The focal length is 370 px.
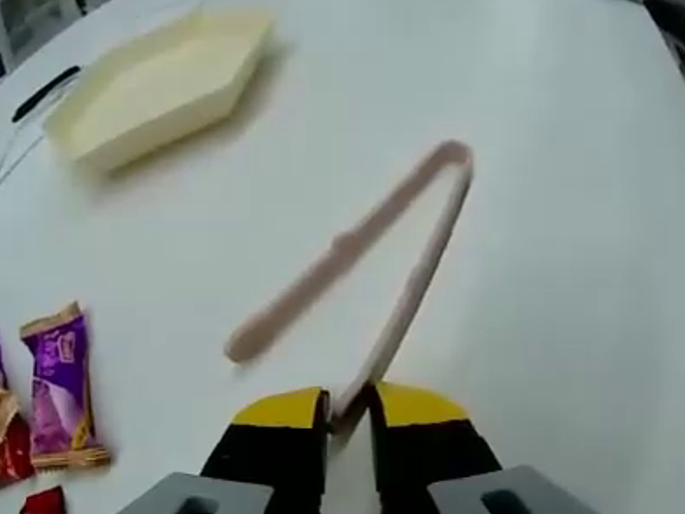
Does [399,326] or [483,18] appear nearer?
[399,326]

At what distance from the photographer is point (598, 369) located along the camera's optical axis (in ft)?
0.38

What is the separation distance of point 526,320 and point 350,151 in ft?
0.41

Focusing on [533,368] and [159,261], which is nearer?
[533,368]

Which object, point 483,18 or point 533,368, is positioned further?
point 483,18

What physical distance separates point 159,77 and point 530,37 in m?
0.33

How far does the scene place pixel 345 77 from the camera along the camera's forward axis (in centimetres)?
23.6

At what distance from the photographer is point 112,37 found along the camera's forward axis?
0.42 metres

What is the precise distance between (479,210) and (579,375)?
3.41 inches

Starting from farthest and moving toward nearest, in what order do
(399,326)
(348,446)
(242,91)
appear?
(242,91) > (399,326) > (348,446)

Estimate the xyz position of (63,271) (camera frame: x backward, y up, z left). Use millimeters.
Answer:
(-177, -14, 167)

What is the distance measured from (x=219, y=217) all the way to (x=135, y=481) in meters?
0.14

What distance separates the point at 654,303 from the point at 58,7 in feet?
6.60

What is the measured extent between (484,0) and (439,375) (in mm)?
367

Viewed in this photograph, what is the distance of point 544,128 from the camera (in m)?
0.19

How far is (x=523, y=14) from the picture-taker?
0.898 feet

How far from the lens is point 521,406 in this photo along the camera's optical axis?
0.12 m

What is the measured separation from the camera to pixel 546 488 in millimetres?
51

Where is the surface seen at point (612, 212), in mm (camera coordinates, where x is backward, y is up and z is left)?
(-150, 18, -136)

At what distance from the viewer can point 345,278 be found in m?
0.15

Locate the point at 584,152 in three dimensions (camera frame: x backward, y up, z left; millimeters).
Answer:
(-173, 55, -139)

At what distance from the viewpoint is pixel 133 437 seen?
12.5cm

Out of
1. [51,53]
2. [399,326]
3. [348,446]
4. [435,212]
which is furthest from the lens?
[51,53]
